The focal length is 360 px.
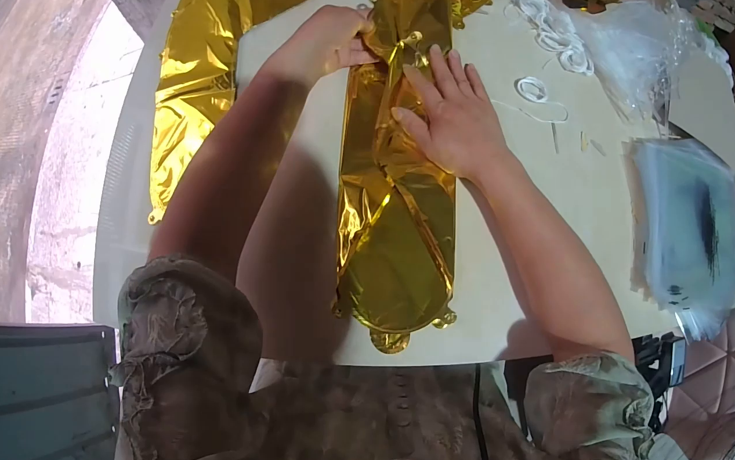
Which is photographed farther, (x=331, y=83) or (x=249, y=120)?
(x=331, y=83)

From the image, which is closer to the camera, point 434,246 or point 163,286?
point 163,286

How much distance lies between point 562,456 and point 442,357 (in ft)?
0.522

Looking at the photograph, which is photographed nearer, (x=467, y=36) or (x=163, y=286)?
(x=163, y=286)

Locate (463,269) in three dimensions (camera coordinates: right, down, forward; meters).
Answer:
(0.098, 0.041, 0.357)

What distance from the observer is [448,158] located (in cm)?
34.9

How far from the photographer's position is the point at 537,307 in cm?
32.0

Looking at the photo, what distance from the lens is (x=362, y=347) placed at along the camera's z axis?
1.145 feet

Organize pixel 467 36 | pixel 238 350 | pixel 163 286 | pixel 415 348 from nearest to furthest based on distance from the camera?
pixel 163 286
pixel 238 350
pixel 415 348
pixel 467 36

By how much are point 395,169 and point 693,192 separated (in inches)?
16.41

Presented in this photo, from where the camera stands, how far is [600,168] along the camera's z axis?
37.1cm

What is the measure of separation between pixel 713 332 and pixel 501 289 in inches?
14.12

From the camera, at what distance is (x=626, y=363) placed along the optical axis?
244 millimetres

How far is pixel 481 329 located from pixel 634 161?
290 millimetres

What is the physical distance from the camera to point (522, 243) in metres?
0.317

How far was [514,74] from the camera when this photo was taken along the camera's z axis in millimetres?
390

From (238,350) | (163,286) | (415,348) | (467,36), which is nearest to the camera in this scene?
(163,286)

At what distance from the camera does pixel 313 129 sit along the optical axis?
386mm

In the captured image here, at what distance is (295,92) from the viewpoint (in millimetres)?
305

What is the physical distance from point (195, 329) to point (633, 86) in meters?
0.579

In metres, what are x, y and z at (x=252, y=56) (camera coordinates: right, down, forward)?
(-0.157, -0.220, 0.409)

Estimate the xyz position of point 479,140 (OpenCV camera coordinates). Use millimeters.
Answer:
(111, -89, 336)

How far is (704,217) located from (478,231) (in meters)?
0.345
